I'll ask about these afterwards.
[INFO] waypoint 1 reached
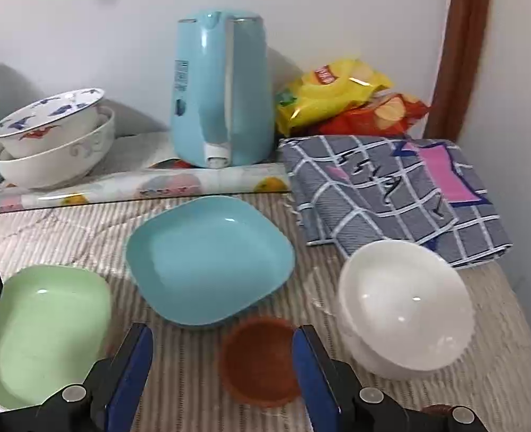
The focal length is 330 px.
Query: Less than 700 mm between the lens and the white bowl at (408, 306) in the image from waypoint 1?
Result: Yes.
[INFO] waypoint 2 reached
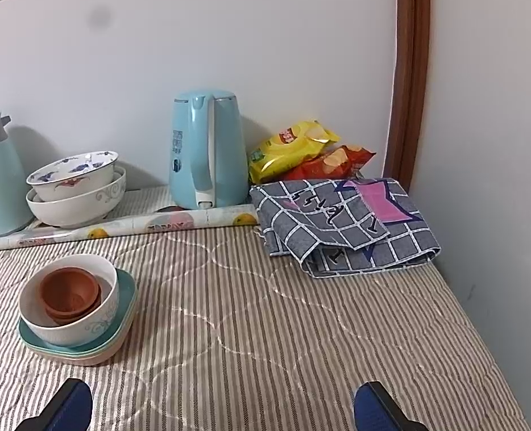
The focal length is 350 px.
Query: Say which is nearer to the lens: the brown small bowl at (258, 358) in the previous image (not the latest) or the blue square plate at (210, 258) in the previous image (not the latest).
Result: The brown small bowl.
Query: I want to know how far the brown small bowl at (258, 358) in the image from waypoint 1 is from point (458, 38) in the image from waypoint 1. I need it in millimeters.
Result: 611 mm.
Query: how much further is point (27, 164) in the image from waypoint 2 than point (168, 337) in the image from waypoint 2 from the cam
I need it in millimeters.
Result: 262 mm.
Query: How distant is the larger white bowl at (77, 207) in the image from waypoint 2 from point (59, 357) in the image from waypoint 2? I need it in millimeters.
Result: 284 mm.
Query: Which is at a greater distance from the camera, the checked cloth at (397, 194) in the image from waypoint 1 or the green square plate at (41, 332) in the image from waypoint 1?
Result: The checked cloth.
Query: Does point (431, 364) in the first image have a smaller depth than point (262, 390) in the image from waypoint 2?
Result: Yes.
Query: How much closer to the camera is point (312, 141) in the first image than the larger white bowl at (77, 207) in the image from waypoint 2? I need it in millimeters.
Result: 138 mm.
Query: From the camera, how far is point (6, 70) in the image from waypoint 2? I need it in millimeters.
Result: 540 mm.
